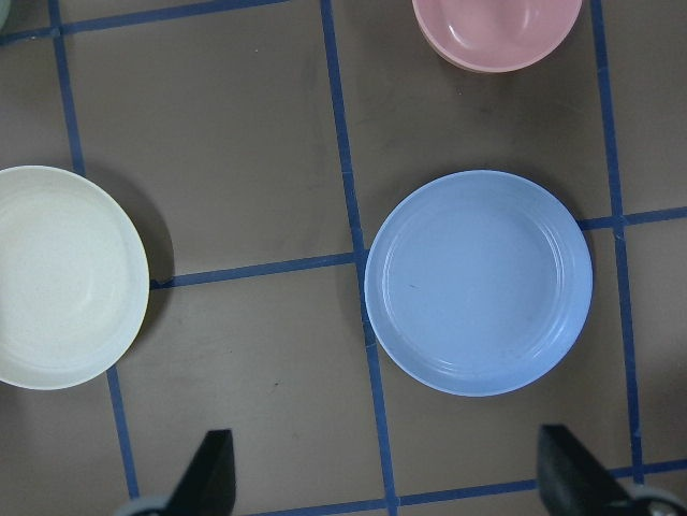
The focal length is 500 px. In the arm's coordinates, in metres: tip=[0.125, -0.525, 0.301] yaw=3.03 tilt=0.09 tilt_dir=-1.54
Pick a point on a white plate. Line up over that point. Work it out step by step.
White plate: pixel (478, 274)
Where the gripper would land: (364, 313)
Gap right in the image ≈ 0.105 m
Gap up in the image ≈ 0.035 m
Image right, in the arm's axes = (cos(yaw), sin(yaw)) = (cos(3.03), sin(3.03)) = (-0.994, 0.111)
Image up, in the arm's axes = (-sin(yaw), cos(yaw)) = (-0.111, -0.994)
Move = gap right × image right + gap up × image up = 0.105 × (-0.994, 0.111) + 0.035 × (-0.111, -0.994) = (-0.108, -0.023) m
New position = tip + move = (0.125, -0.525) + (-0.108, -0.023) = (0.017, -0.548) m
Length of the move = √((-0.108)² + (-0.023)²) = 0.110 m
Lined up already (within 0.02 m)? 0.110 ≥ 0.02, so no
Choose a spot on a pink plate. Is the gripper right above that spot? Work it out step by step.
Pink plate: pixel (478, 34)
Where the gripper would land: (364, 313)
Gap right in the image ≈ 0.105 m
Gap up in the image ≈ 0.246 m
Image right, in the arm's axes = (cos(yaw), sin(yaw)) = (cos(3.03), sin(3.03)) = (-0.994, 0.111)
Image up, in the arm's axes = (-sin(yaw), cos(yaw)) = (-0.111, -0.994)
Move = gap right × image right + gap up × image up = 0.105 × (-0.994, 0.111) + 0.246 × (-0.111, -0.994) = (-0.132, -0.233) m
New position = tip + move = (0.125, -0.525) + (-0.132, -0.233) = (-0.007, -0.758) m
Length of the move = √((-0.132)² + (-0.233)²) = 0.268 m
Lined up (within 0.02 m)? 0.268 ≥ 0.02, so no
